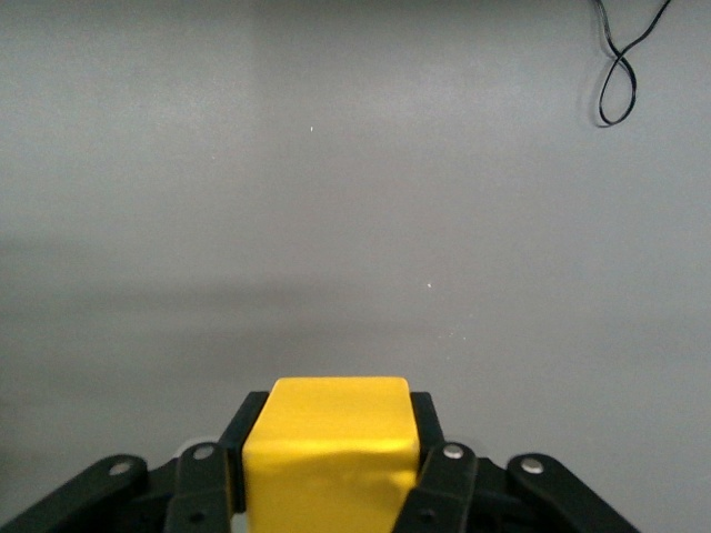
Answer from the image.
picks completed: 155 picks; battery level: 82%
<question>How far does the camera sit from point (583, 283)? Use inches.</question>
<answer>21.1</answer>
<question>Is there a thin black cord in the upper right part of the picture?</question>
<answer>Yes, a looped black cord.</answer>
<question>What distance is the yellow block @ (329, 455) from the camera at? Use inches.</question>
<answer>4.4</answer>
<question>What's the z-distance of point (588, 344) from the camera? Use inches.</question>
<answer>21.8</answer>
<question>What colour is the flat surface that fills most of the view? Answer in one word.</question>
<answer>Grey</answer>
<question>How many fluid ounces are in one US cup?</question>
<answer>8 fluid ounces</answer>
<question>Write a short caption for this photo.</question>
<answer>Robot gripper holding a yellow block</answer>
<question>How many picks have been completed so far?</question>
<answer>155 picks have been completed.</answer>
